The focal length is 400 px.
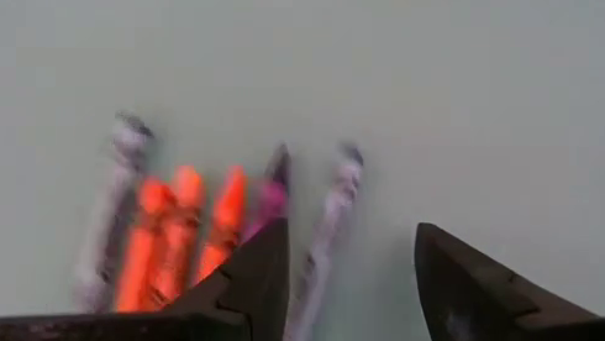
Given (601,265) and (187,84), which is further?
(187,84)

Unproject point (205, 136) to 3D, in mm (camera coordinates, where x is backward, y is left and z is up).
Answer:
(-133, 32, 11)

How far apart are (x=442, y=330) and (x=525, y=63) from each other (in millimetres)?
92

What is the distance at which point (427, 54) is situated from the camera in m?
0.13

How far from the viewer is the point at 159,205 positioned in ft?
0.41

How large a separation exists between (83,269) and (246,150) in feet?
0.20

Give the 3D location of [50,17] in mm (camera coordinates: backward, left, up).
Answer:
(-150, 92, 56)

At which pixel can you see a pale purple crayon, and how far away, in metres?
[325,232], 0.118 metres

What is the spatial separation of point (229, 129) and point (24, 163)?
70 millimetres

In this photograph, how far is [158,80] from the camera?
14.0 centimetres

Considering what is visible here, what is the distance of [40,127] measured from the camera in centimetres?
14.0

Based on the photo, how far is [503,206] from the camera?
118 mm

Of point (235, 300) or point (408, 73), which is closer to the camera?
point (235, 300)

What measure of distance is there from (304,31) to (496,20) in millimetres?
65

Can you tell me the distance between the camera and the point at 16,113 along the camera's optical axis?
142 millimetres

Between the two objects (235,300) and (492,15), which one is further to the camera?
(492,15)

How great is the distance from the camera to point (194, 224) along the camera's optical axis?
0.406ft

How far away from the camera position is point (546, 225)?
0.12 metres
